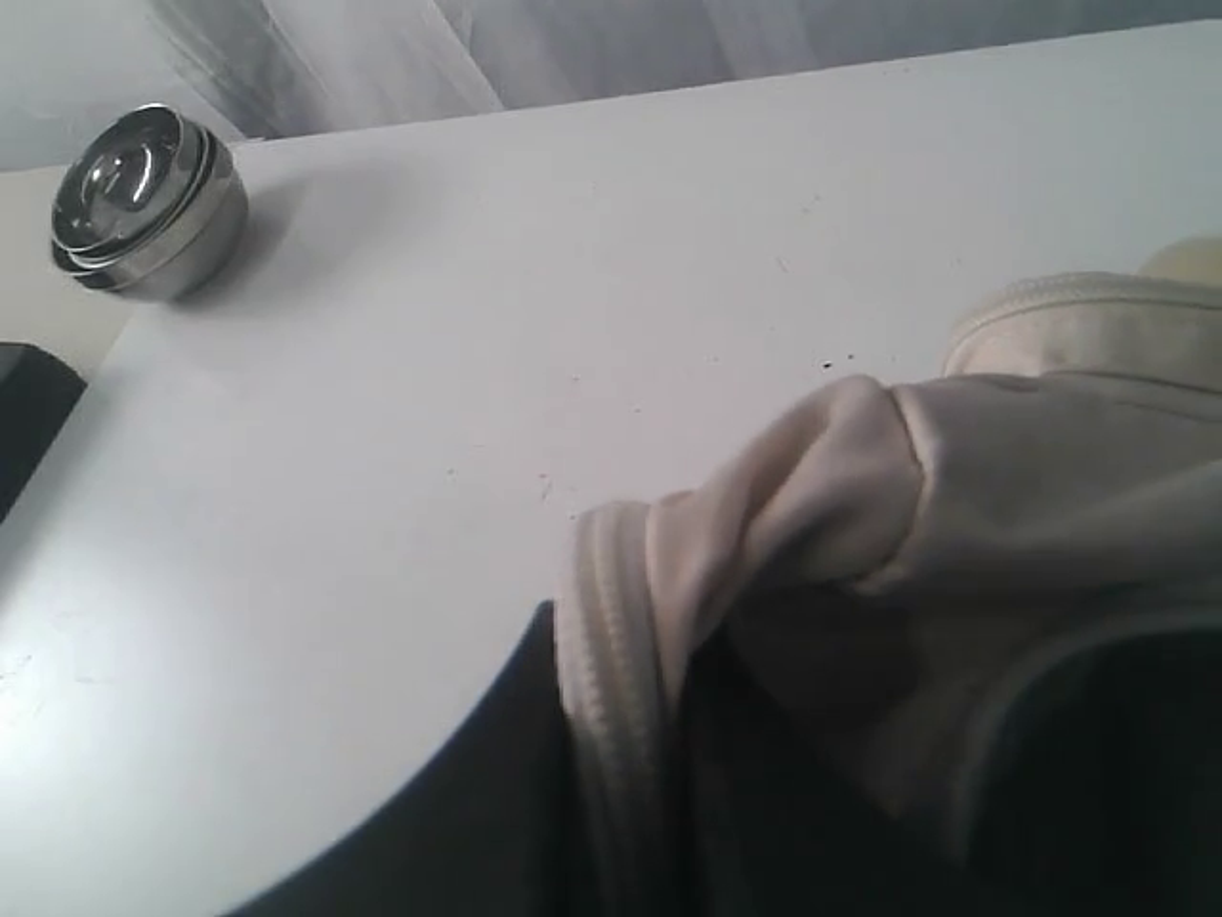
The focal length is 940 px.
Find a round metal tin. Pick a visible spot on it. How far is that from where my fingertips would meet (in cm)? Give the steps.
Where the fingertips would meet: pixel (621, 666), depth ≈ 12.0 cm
Round metal tin: pixel (144, 199), depth ≈ 67.5 cm
Ahead = object depth - fingertip depth = 67.5 - 12.0 = 55.5 cm
Right of the fingertips ≈ -33.2 cm
Down from the fingertips ≈ -18.6 cm
Straight-line distance = sqrt(ahead^2 + right^2 + down^2) = sqrt(55.5^2 + (-33.2)^2 + (-18.6)^2) = 67.3 cm
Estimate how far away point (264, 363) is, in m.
0.634
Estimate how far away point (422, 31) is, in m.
0.701
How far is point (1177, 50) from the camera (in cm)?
50.1
